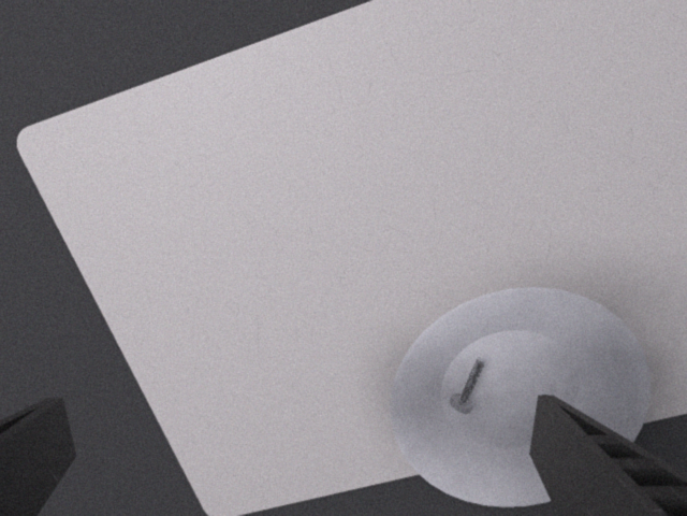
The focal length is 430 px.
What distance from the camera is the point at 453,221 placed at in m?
0.257

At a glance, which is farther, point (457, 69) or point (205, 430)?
point (205, 430)

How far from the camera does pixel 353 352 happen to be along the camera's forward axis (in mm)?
284

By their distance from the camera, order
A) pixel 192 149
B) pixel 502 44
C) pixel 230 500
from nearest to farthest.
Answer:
1. pixel 502 44
2. pixel 192 149
3. pixel 230 500

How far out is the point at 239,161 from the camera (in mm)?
250

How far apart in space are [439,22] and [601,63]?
0.293 feet

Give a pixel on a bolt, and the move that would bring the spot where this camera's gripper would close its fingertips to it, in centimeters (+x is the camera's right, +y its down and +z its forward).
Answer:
(464, 397), offset (8.7, 5.3, 18.3)

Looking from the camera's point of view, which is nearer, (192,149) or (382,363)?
(192,149)

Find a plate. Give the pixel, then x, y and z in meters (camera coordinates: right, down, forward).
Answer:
(508, 385), at (0.108, 0.084, 0.283)

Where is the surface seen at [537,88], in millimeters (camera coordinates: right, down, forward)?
(105, -92, 234)

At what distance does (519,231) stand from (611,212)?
0.053 m

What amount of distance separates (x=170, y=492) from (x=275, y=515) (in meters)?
0.082

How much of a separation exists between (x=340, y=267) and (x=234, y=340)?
0.087m

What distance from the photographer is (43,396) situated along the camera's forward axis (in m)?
0.305

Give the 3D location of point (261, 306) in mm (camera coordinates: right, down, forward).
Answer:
(-53, 31, 277)

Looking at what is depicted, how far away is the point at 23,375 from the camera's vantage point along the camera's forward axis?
300mm

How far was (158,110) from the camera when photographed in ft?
0.798

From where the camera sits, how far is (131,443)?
31.4cm

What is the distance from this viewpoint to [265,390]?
0.969 ft
